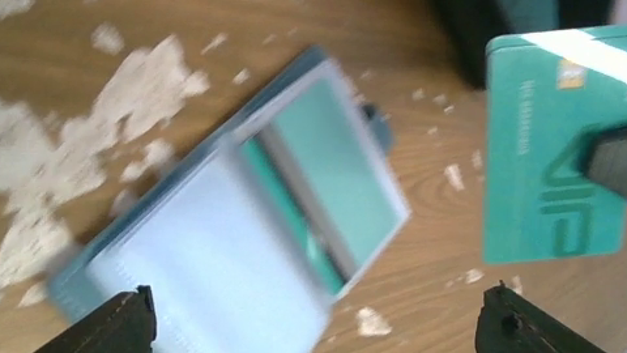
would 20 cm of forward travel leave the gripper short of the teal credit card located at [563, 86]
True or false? false
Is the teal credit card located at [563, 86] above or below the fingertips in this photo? above
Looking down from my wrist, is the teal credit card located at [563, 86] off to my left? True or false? false
